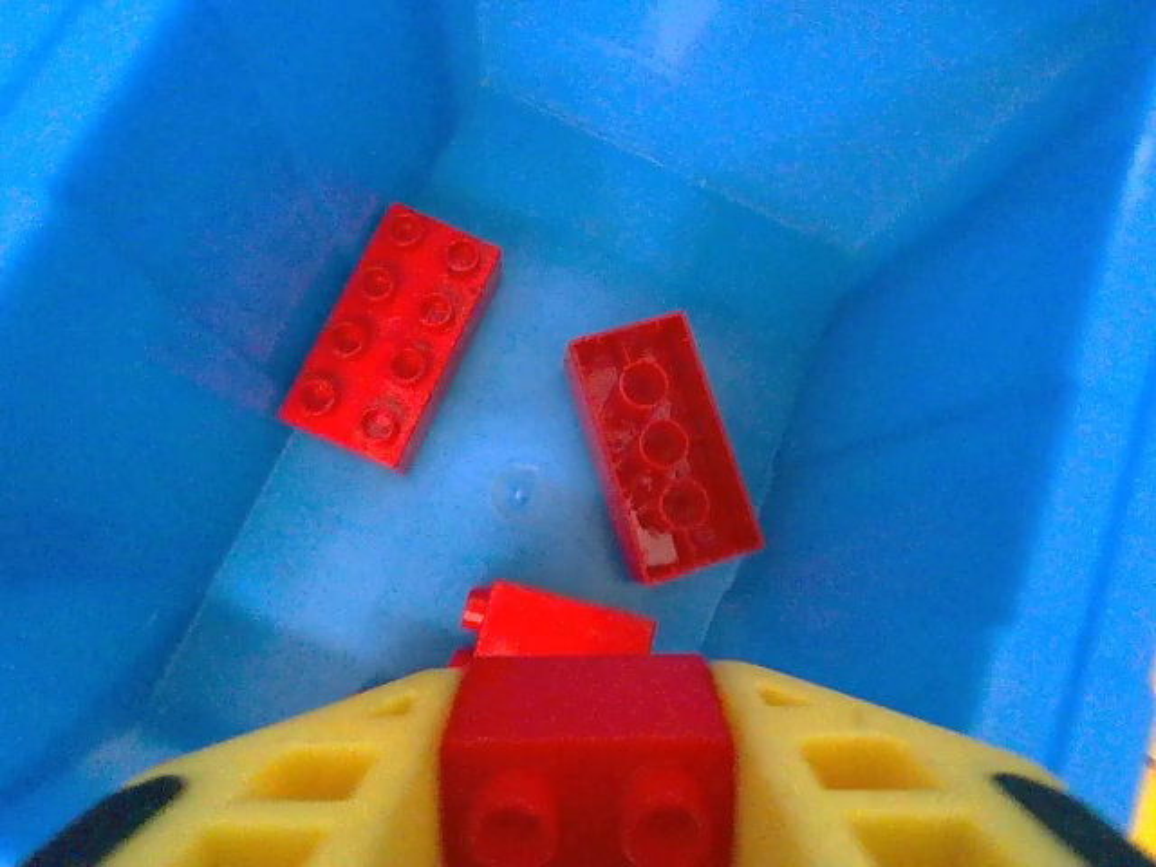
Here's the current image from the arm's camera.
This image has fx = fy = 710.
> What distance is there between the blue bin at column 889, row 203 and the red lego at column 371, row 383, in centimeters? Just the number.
14.2
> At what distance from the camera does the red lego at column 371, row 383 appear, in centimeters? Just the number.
17.5
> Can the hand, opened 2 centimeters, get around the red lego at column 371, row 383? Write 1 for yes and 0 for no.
0
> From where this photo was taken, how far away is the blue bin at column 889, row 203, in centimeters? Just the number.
18.5
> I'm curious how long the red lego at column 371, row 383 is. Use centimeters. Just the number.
6.3
